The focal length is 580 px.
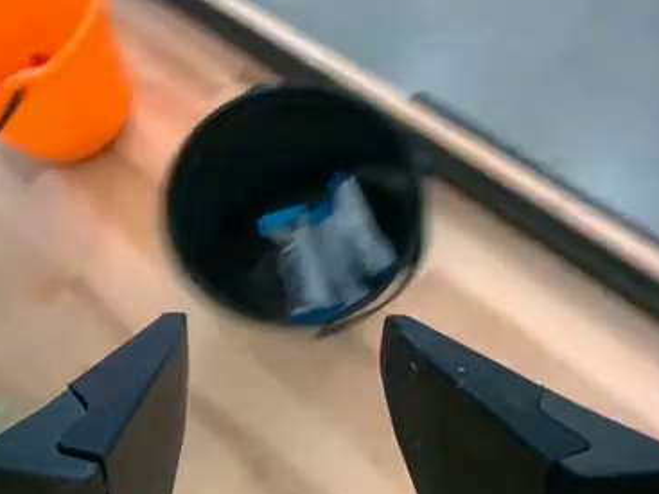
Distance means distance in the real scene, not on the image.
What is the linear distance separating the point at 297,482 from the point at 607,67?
1346 mm

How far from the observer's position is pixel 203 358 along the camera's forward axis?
40.9 cm

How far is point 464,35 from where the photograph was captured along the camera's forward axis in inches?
58.40

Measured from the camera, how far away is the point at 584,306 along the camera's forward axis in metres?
0.401

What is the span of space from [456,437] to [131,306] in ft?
1.258

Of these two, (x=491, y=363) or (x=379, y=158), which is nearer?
(x=491, y=363)

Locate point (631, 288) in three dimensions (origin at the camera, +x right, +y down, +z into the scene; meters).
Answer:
(0.185, 0.026, 0.391)

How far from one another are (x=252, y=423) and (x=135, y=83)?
0.309 metres

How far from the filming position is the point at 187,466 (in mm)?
384

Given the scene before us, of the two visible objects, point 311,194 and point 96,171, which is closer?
point 311,194

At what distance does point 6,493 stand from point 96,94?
0.423 m

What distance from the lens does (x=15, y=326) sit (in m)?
0.429

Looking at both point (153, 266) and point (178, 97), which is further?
point (178, 97)

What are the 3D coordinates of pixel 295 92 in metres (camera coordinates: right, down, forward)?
(-0.021, -0.092, 0.348)

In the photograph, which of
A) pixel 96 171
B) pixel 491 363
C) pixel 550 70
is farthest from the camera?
pixel 550 70

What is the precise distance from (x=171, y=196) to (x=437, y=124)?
218 mm

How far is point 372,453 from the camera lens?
1.246 ft

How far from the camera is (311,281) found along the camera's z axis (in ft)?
1.294

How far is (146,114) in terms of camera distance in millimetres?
487

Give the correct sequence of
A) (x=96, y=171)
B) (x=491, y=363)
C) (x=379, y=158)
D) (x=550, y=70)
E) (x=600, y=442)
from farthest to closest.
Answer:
(x=550, y=70) → (x=96, y=171) → (x=379, y=158) → (x=491, y=363) → (x=600, y=442)

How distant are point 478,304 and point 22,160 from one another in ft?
1.287

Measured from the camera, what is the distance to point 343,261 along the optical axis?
0.400 m

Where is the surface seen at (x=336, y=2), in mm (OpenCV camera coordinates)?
(15, -645, 1559)
